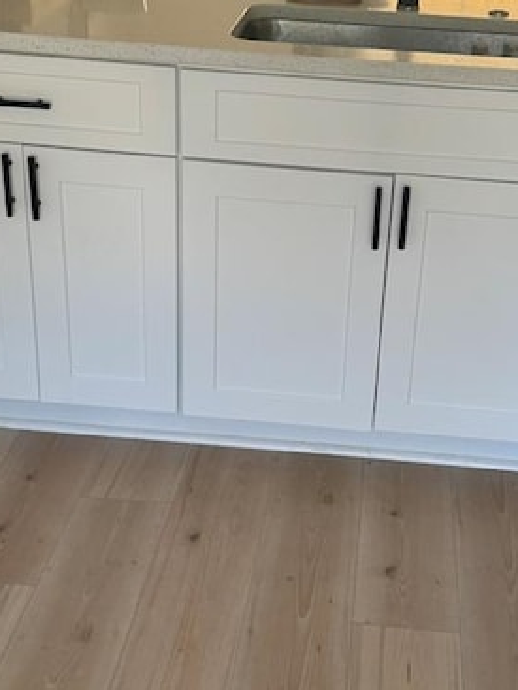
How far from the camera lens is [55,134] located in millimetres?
2105

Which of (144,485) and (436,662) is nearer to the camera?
(436,662)

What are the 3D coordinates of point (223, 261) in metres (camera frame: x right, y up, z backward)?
(-0.07, 0.17, -2.17)

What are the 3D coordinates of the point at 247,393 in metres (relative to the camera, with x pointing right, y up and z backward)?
(-0.02, -0.10, -2.30)

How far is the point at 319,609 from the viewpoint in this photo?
76.4 inches

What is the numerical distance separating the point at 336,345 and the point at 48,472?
2.23 ft

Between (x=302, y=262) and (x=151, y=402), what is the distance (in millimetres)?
477

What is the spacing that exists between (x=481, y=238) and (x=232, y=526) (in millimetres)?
767

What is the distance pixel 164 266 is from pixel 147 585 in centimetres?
64

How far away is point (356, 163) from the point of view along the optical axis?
2.05 m

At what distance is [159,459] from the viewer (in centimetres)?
238

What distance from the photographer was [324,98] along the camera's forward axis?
200 cm

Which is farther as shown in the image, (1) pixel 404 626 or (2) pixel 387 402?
(2) pixel 387 402

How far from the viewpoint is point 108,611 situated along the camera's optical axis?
1933mm

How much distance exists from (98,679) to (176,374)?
2.36 feet

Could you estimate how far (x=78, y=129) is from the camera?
210 cm

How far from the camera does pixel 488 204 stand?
2.05 metres

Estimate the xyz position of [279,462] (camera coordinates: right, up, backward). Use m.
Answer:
(0.05, -0.26, -2.38)

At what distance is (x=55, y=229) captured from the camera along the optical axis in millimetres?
2192

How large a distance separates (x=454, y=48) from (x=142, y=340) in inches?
38.8
